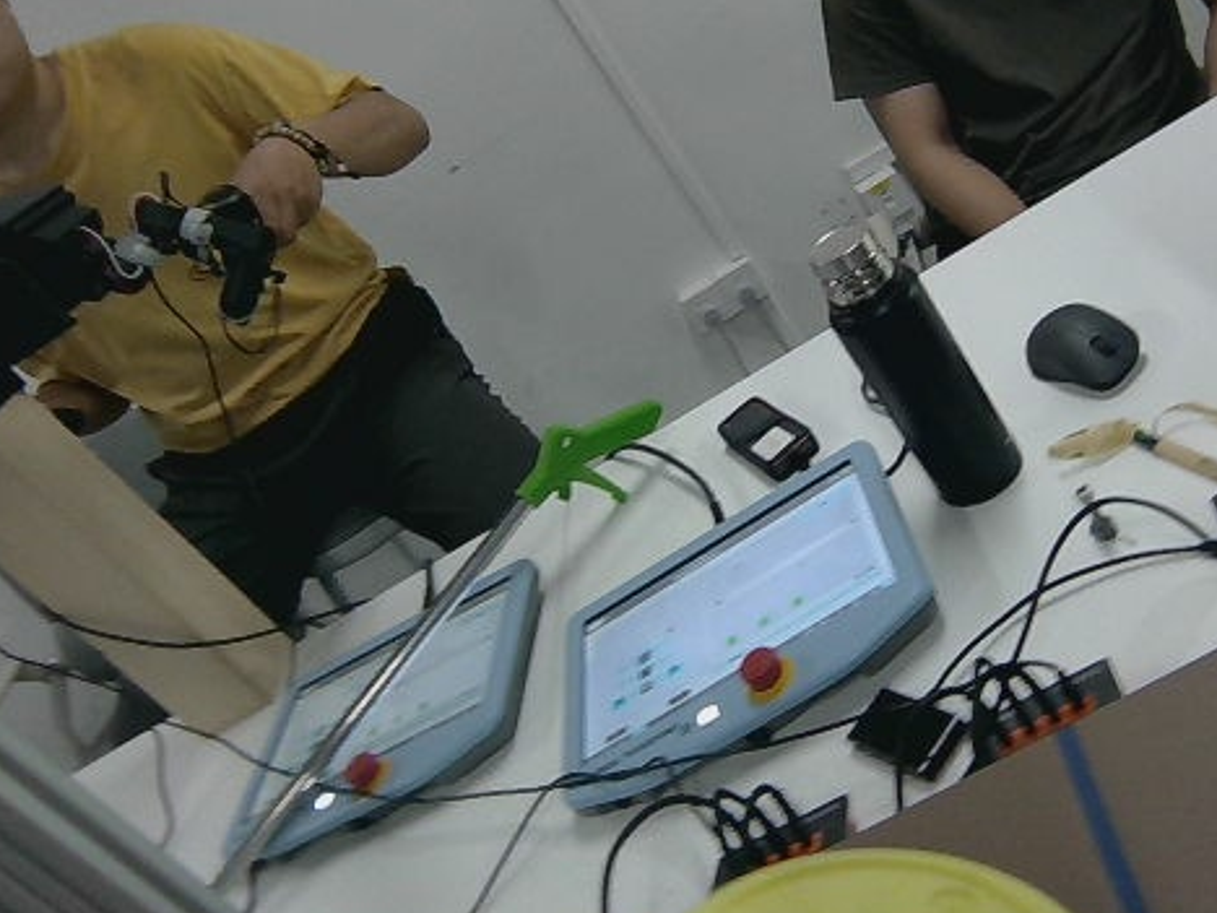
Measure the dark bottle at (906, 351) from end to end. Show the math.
True span ≈ 23.1 cm
Edges: (831, 231), (995, 494)
Span in the image = √((995 - 831)² + (494 - 231)²) = 310 px
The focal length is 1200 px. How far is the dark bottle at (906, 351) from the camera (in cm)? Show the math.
Depth = focal length · true span / span in the image = 1200 · 23.1 / 310 = 89.4 cm
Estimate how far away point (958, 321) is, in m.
1.108
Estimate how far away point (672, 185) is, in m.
2.412
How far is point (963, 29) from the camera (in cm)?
145.5
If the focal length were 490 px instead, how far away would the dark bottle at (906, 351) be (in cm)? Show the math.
Depth = focal length · true span / span in the image = 490 · 23.1 / 310 = 36.5 cm
